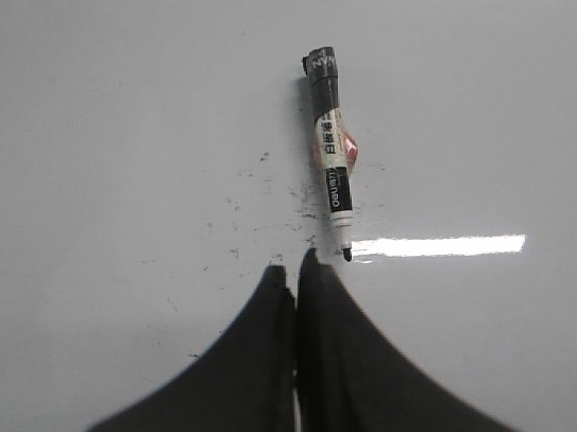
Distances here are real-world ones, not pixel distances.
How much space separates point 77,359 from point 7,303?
5.9cm

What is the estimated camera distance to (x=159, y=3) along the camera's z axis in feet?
1.210

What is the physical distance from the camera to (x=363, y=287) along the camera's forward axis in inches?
13.35

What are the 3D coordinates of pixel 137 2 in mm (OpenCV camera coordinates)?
(-108, -153, 369)

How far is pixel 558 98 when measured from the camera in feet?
1.145

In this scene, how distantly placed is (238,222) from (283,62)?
4.60 inches

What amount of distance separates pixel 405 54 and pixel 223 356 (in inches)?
12.56

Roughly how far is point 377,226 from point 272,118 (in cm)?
10.3

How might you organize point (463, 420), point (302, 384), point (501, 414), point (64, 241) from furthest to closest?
point (64, 241)
point (501, 414)
point (302, 384)
point (463, 420)

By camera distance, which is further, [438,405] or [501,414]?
[501,414]

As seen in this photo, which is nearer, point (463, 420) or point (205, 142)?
point (463, 420)

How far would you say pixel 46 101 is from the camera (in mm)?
363

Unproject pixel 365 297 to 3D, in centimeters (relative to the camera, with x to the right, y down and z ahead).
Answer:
(4.9, 5.3, 33.9)

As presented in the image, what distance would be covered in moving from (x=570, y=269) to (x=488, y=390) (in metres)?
0.093

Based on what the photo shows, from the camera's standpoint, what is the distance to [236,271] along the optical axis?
13.56 inches

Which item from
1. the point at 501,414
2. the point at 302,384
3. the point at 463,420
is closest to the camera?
the point at 463,420

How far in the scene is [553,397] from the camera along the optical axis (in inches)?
12.84

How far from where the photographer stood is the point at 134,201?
0.352 metres

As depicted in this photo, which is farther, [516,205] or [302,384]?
[516,205]

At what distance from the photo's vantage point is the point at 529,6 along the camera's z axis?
1.173 ft

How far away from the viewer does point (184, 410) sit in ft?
0.213

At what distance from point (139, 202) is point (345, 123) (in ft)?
0.489

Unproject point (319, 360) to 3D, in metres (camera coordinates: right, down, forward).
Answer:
(0.005, 0.024, 0.090)
